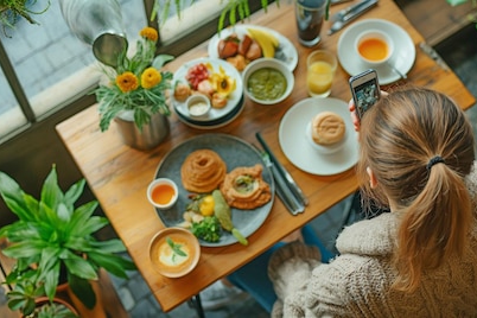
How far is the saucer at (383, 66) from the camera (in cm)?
248.2
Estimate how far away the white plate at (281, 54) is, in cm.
246.1
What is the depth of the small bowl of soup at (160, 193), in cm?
221.5
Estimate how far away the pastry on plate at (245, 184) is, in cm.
222.5
